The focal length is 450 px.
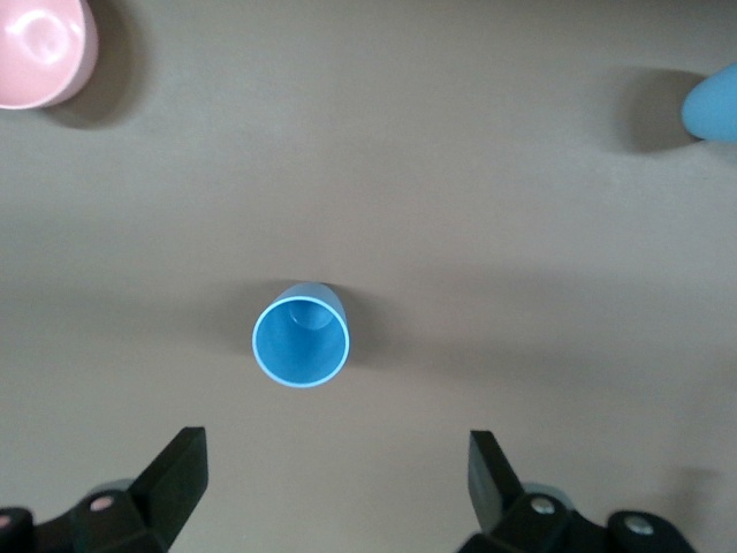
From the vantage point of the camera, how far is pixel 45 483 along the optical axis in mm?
517

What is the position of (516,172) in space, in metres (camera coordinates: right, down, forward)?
(0.141, -0.103, 0.434)

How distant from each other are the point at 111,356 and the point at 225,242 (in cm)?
18.3

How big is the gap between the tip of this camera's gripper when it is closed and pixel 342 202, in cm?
30.9

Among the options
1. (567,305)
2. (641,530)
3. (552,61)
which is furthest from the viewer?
(567,305)

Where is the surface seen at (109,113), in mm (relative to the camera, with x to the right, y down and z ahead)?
(-250, -157, 421)

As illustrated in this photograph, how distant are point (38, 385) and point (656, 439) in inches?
27.38

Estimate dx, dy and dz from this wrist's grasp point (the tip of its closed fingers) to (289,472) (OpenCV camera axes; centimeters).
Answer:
(-8.4, 16.5, 35.0)

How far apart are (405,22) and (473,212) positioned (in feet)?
0.611

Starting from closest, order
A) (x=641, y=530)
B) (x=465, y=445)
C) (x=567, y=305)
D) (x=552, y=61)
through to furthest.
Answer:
(x=641, y=530) → (x=552, y=61) → (x=567, y=305) → (x=465, y=445)

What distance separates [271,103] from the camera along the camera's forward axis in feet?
1.375

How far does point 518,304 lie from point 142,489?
41.2cm

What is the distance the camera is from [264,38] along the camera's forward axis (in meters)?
0.406

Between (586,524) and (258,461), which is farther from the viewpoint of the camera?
(258,461)

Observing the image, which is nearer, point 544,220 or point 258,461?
point 544,220

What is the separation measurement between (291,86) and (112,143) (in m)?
0.183

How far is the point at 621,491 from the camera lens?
1.699 ft

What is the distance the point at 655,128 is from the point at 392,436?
415 mm

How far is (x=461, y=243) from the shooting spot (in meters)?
0.450

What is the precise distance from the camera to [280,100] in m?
0.418

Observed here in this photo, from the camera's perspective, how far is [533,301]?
18.27 inches

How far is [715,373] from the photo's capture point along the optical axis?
1.584 feet

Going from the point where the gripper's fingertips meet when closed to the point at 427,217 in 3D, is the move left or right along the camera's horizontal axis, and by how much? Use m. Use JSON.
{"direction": "right", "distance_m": 0.067}

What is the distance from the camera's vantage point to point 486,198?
440mm

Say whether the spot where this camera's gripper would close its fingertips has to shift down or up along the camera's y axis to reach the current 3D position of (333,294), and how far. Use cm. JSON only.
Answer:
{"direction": "up", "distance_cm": 4.4}

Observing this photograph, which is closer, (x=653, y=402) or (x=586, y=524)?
(x=586, y=524)

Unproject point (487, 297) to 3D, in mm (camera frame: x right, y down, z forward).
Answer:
(121, 20, 463)
